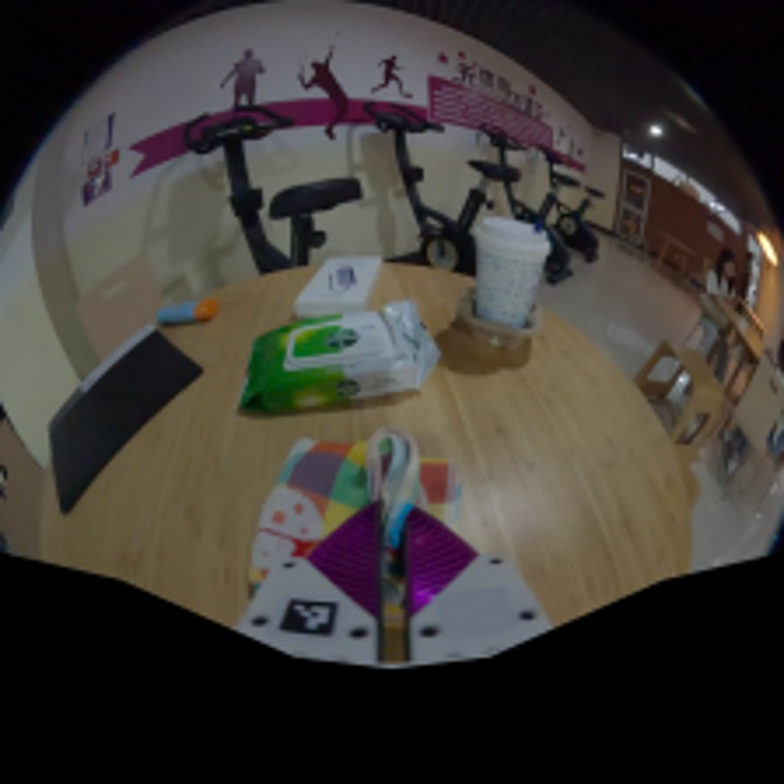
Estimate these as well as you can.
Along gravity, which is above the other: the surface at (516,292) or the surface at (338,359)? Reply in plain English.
It's the surface at (516,292).

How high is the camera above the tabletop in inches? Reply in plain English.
It's 9.1 in up.

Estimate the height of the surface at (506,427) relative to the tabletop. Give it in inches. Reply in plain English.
It's 0.0 in up.

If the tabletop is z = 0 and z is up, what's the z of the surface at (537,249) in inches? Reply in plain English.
It's 5.4 in up.

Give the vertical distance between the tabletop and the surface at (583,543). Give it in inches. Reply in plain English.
It's 0.0 in up.

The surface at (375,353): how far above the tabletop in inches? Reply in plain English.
It's 1.6 in up.

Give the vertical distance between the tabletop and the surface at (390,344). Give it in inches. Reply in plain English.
Its height is 1.6 in.

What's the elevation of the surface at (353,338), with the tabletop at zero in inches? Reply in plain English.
It's 1.7 in up.

